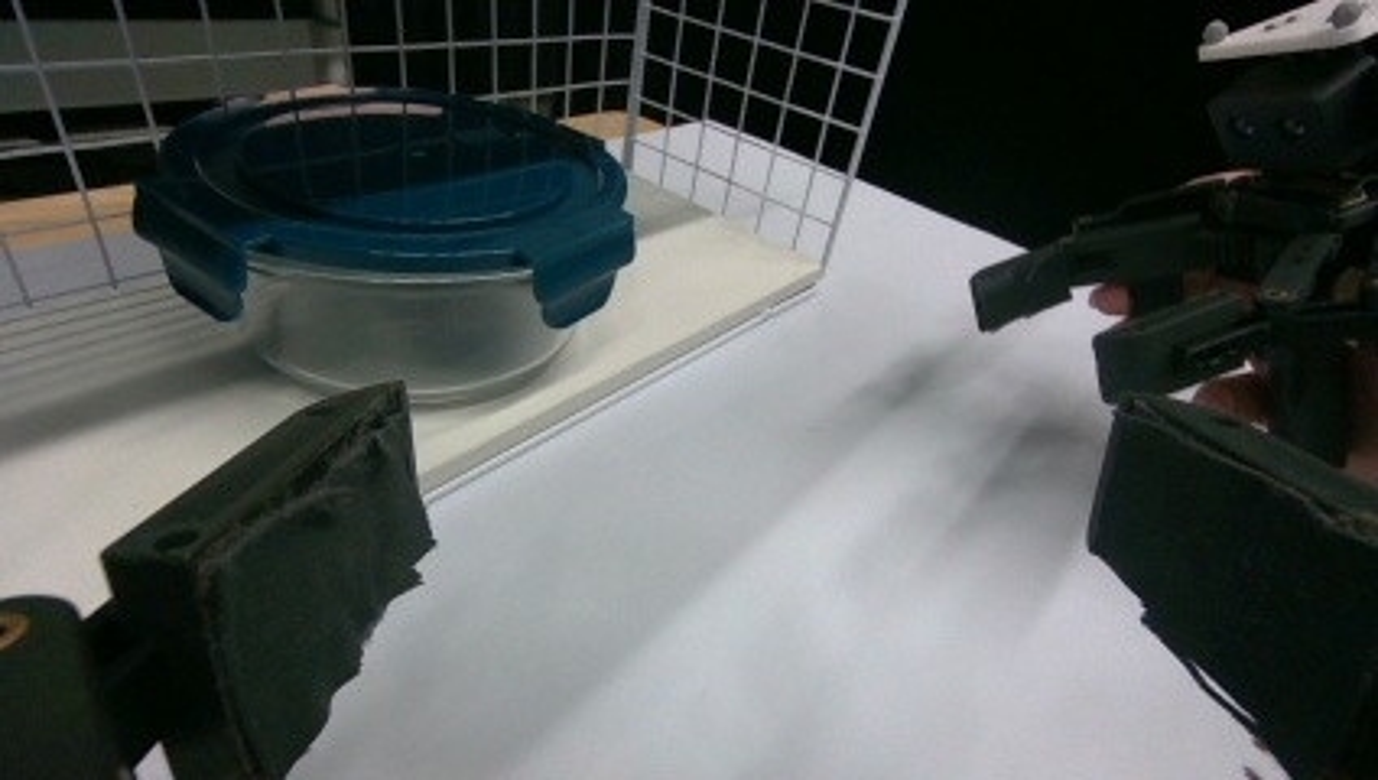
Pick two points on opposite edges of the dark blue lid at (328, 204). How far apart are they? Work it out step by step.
Actual size ~ 13.9 cm
Edges: (138, 199), (625, 213)
Size in the image = sqrt((625 - 138)**2 + (213 - 199)**2) = 487 px
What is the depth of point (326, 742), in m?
0.167
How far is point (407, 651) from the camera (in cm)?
18.8
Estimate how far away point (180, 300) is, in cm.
26.7
